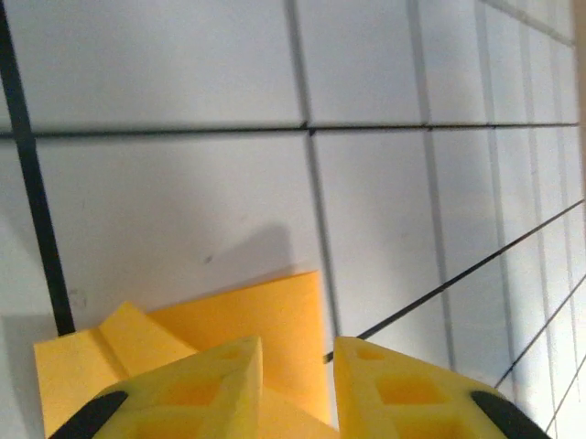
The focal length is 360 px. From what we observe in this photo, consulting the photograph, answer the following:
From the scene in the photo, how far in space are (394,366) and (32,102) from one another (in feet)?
0.353

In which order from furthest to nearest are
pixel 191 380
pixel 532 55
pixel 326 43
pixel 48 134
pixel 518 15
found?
pixel 532 55 > pixel 518 15 > pixel 326 43 > pixel 48 134 > pixel 191 380

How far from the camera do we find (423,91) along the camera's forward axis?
0.713ft

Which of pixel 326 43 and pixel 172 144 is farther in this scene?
pixel 326 43

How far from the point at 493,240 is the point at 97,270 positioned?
28.0 centimetres

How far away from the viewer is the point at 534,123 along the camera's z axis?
1.161ft

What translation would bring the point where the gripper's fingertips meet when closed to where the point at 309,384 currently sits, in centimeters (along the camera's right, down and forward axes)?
(0.6, 3.4, 5.8)

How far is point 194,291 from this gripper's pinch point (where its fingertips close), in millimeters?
44

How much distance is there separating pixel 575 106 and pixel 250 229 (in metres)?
0.526

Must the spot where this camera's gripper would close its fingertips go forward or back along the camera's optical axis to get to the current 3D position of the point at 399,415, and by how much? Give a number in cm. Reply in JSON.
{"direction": "back", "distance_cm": 3.6}

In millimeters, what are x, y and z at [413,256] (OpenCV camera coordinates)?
(70, 20, 206)

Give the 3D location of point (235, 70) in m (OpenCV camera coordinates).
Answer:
(-0.020, -0.055, 0.132)

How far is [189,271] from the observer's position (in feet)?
0.389

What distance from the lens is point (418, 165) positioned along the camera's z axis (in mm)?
212

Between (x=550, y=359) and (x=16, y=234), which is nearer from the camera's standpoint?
(x=16, y=234)

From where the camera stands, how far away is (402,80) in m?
0.203

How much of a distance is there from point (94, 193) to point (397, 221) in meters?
0.148

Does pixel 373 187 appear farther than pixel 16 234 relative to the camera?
Yes

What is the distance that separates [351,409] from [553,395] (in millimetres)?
427

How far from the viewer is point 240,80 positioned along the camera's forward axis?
0.133 metres

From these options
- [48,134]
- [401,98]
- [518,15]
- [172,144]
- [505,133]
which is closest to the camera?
[48,134]

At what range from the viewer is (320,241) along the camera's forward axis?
0.517 ft

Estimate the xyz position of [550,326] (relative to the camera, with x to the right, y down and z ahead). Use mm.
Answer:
(270, 110, 373)

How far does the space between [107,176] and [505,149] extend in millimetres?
310

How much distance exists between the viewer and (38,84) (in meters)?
0.093

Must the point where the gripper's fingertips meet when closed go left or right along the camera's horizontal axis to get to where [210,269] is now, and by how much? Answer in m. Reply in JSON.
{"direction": "left", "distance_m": 0.029}

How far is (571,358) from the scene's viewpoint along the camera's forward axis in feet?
1.391
